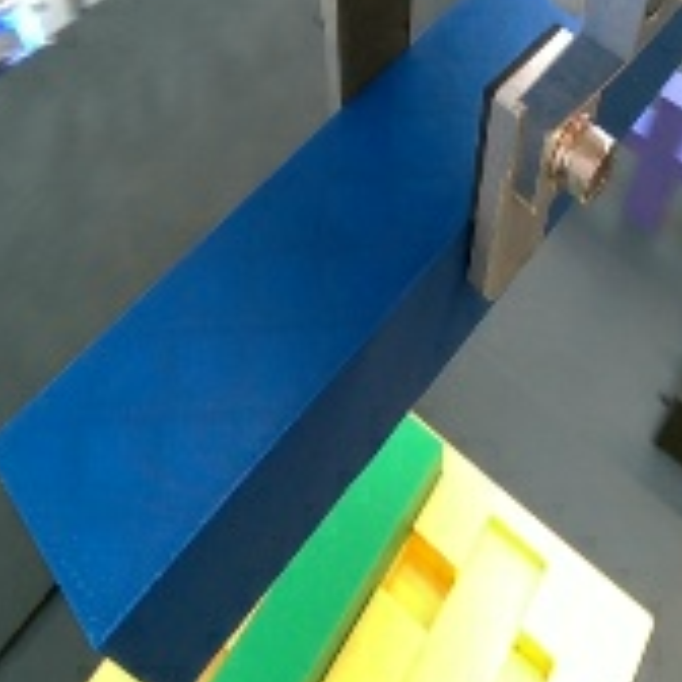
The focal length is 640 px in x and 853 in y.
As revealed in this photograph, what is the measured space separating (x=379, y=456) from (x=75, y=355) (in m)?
0.209

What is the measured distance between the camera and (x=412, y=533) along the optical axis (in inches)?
14.89

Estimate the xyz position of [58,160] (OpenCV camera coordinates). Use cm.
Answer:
(-18.2, -8.8, 42.2)

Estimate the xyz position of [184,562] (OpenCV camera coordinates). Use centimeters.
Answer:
(-2.6, 2.8, 11.1)

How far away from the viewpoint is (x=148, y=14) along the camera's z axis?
0.449 meters

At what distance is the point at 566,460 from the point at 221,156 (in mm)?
303

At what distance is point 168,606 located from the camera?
0.370 feet

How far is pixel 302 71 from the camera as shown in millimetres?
516

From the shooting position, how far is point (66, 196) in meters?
0.425

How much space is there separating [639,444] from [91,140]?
0.413 meters

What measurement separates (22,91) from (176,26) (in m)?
0.109

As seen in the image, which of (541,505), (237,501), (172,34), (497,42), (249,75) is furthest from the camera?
(249,75)

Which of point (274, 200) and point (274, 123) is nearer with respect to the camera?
point (274, 200)

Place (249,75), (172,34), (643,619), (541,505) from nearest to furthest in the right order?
(643,619) → (541,505) → (172,34) → (249,75)

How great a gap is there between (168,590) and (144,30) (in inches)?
15.92

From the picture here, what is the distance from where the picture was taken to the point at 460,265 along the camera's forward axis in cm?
14.7

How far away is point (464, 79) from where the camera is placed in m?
0.160

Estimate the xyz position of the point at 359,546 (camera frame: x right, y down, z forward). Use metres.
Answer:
(0.010, 0.082, 0.345)

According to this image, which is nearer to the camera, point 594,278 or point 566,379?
point 566,379

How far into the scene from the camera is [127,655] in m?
0.110

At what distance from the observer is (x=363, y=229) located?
14.0cm

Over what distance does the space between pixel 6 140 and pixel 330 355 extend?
360 mm

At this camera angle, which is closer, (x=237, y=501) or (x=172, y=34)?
(x=237, y=501)
